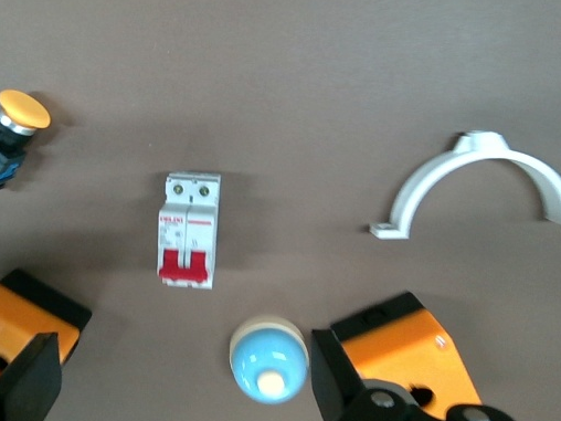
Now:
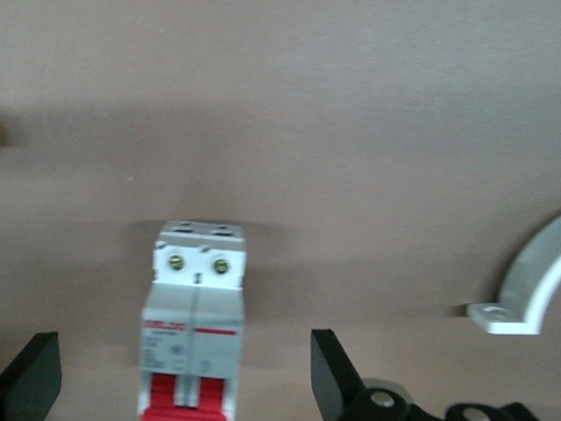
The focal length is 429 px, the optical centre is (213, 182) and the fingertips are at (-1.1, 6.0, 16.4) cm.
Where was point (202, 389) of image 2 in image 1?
[193, 257]
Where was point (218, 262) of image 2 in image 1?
[202, 188]
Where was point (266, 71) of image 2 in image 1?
[233, 75]
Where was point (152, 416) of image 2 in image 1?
[165, 272]
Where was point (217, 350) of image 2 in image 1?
[201, 234]
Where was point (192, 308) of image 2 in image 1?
[187, 211]
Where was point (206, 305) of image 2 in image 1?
[195, 210]
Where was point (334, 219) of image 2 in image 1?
[279, 168]
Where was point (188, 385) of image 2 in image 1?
[185, 255]
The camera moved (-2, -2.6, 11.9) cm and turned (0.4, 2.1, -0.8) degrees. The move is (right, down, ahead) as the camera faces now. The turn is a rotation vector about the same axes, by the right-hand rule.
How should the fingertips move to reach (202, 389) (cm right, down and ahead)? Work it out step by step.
Same point in image 1: (193, 257)
Lens distortion: small
With the camera's turn undone = (193, 257) rotated by (-0.4, -2.1, 0.8) degrees = (176, 260)
Shift in y = 260 - 389 = -129 px
Pixels from centre = 260 - 182 = 78 px
Depth = (focal length * move down - pixels from centre * move ahead) / shift = (429 * (-2.6) - 78 * 11.9) / (-129) = (-1115.4 - 928.2) / (-129) = -2043.6 / (-129) = 15.8 cm
Right of the camera = (x - centre x) * depth / focal length = (202 - 213) * 15.8 / 429 = -0.4 cm
Down from the camera = (y - centre y) * depth / focal length = (389 - 182) * 15.8 / 429 = 7.6 cm
Offset = (right, down, depth) - fingertips = (-0.4, 7.6, 15.8) - (-1.1, 6.0, 16.4) = (0.7, 1.6, -0.6) cm
Would closing now pinch that exact spot? maybe
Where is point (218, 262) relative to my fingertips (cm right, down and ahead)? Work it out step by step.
Same point in image 1: (202, 188)
Lens distortion: small
With the camera's turn undone = (202, 188) rotated by (-0.4, -2.1, 0.8) degrees = (186, 191)
Shift in y = 191 - 262 = -71 px
Pixels from centre = 191 - 182 = 9 px
Depth = (focal length * move down - pixels from centre * move ahead) / shift = (429 * (-2.6) - 9 * 11.9) / (-71) = (-1115.4 - 107.1) / (-71) = -1222.5 / (-71) = 17.2 cm
Right of the camera = (x - centre x) * depth / focal length = (218 - 213) * 17.2 / 429 = 0.2 cm
Down from the camera = (y - centre y) * depth / focal length = (262 - 182) * 17.2 / 429 = 3.2 cm
Offset = (right, down, depth) - fingertips = (0.2, 3.2, 17.2) - (-1.1, 6.0, 16.4) = (1.3, -2.8, 0.8) cm
Would closing now pinch that exact spot? no
